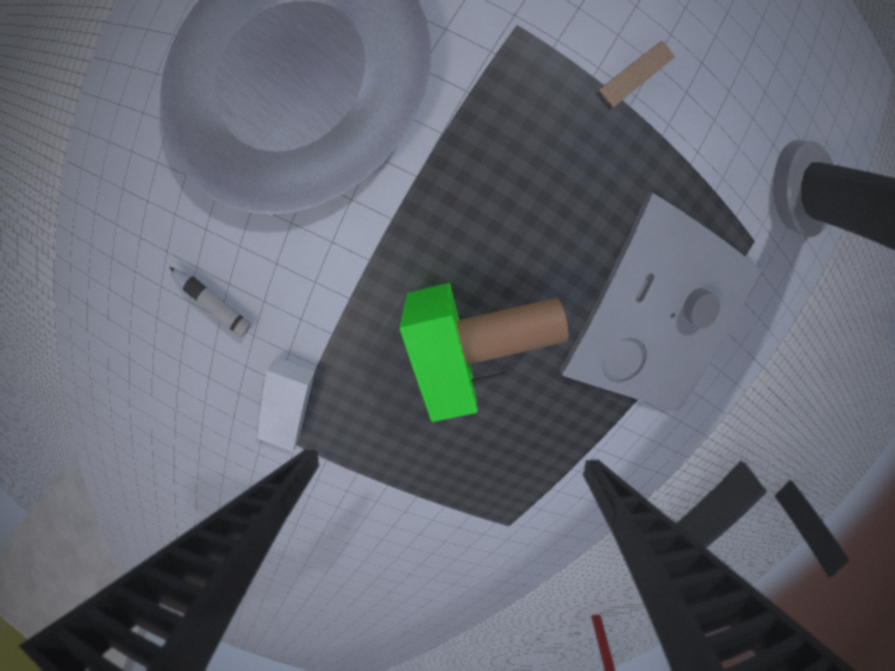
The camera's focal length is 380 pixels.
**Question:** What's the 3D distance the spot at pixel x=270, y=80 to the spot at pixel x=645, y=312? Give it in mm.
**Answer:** 323 mm

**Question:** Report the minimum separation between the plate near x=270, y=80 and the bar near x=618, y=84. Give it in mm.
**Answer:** 113 mm

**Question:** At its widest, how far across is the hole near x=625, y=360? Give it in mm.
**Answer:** 42 mm

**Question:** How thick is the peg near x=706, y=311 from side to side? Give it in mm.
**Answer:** 31 mm

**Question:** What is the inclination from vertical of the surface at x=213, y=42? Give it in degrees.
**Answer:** 69 degrees

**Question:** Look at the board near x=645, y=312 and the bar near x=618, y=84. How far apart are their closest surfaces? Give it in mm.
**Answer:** 67 mm

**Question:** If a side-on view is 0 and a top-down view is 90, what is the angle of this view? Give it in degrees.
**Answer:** 64 degrees

